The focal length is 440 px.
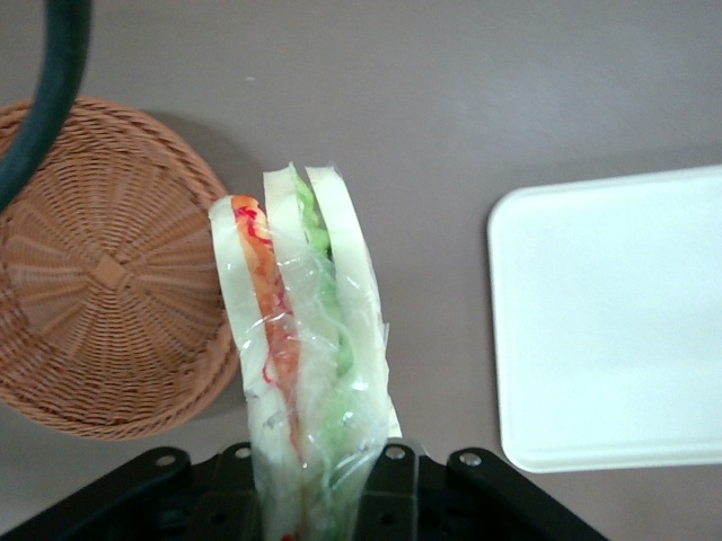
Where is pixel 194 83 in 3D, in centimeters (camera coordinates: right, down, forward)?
(-14.6, -16.6, 37.6)

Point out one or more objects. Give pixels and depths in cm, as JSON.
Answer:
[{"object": "tray", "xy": [615, 317], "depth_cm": 38.6}, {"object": "sandwich", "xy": [302, 361], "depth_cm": 11.3}, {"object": "basket", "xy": [103, 283], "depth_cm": 40.1}]

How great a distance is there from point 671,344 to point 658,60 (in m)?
0.240

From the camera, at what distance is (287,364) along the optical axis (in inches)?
4.47

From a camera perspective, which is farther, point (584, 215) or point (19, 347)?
point (19, 347)

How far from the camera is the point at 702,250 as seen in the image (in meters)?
0.370

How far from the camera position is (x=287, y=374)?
4.42 inches

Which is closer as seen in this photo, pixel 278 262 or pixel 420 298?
pixel 278 262

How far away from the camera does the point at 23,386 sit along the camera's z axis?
15.65 inches

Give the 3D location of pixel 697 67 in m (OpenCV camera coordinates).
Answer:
(0.264, -0.166, 0.345)

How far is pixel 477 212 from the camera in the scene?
0.380m

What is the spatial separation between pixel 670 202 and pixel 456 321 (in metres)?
0.205

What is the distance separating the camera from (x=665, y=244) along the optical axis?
37.1 cm

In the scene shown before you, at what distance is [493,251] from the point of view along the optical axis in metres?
0.380

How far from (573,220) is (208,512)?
36.7cm

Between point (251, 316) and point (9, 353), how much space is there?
16.23 inches

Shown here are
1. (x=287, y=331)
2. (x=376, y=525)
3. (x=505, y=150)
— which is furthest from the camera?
(x=505, y=150)

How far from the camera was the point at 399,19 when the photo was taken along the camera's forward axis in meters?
0.355
